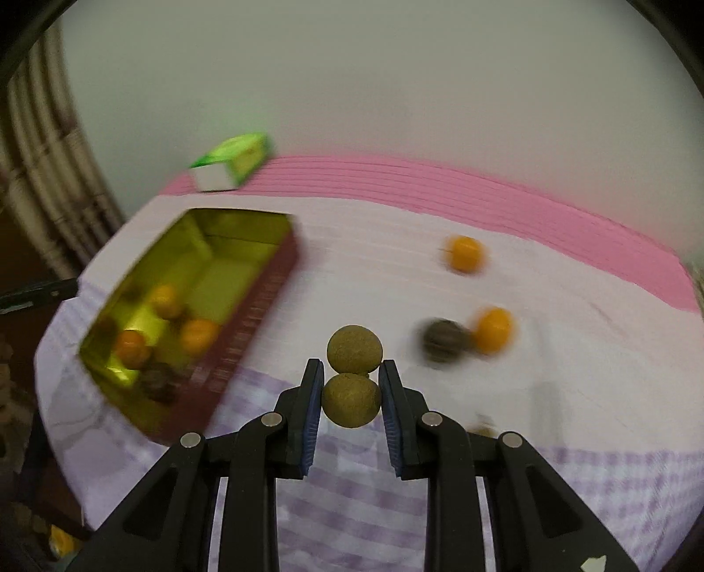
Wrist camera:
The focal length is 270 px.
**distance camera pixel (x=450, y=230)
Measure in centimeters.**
Somewhere near 30.2 centimeters.

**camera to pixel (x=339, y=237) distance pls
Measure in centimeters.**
Its depth is about 30.3 centimeters.

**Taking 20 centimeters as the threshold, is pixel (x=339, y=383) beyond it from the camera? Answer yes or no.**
no

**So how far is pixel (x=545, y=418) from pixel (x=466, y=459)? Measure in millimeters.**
The distance is about 171 millimeters.

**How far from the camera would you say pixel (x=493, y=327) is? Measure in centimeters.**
It's 18.6 centimeters away.

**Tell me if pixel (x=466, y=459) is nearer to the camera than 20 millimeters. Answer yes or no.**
no

